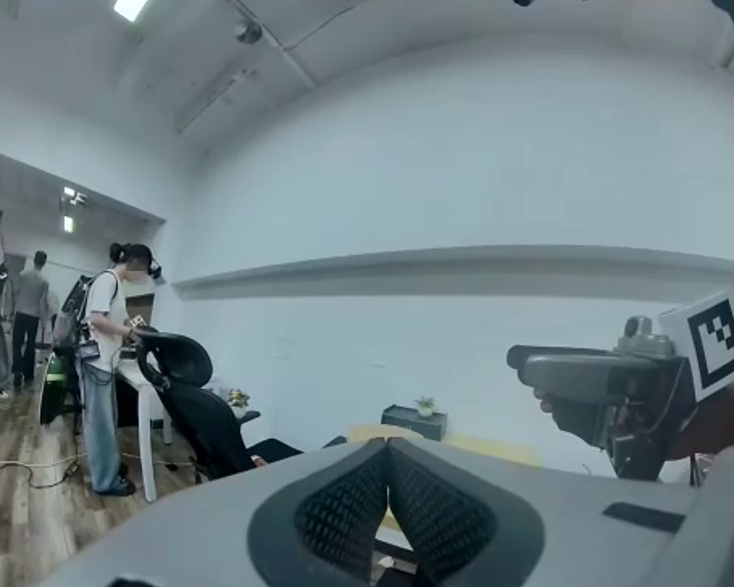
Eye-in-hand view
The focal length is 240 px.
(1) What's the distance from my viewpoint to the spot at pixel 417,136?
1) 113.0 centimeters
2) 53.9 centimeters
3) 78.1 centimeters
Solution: 1) 113.0 centimeters
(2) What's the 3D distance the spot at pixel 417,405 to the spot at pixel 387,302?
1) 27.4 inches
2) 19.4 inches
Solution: 2) 19.4 inches
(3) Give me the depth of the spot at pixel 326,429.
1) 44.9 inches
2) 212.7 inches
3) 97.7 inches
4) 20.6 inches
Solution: 1) 44.9 inches
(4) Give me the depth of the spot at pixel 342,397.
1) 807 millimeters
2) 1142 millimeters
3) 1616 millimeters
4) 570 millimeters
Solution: 2) 1142 millimeters
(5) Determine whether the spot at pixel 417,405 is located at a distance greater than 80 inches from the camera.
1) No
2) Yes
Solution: 1) No
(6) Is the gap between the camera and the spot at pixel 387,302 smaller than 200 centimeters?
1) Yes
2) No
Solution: 1) Yes
